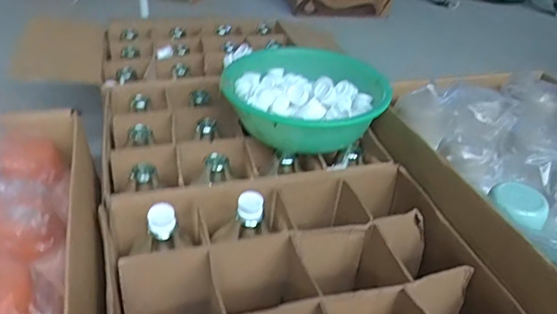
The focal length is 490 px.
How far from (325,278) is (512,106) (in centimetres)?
62.7

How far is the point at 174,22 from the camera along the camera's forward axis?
1770 mm

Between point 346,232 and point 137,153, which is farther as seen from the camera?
point 137,153

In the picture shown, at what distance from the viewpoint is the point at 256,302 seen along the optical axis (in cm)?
88.2

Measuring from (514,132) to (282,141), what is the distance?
51.5 centimetres

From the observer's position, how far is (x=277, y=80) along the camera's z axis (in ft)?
3.655

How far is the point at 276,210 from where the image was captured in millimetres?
927

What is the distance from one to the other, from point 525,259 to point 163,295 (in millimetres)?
564

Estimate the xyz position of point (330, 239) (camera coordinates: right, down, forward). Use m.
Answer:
(0.091, 0.144, 0.854)

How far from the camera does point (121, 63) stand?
148.6 cm

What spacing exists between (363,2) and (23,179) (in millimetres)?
2313

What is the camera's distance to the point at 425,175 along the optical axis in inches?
36.98

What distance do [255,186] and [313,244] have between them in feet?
0.634

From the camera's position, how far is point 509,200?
85.8cm

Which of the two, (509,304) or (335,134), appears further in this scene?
(335,134)

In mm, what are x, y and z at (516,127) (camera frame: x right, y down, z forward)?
(535, -67, 1105)

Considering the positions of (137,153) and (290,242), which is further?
(137,153)

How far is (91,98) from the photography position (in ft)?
4.020

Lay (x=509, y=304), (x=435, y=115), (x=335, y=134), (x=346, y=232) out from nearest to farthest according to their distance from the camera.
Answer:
(x=509, y=304), (x=346, y=232), (x=335, y=134), (x=435, y=115)

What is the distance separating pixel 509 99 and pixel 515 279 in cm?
56.4

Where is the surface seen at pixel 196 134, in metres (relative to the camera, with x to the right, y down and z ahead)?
(-0.186, -0.050, 1.117)

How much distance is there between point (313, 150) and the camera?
1.024 m

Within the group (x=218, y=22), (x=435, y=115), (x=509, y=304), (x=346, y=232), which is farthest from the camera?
(x=218, y=22)
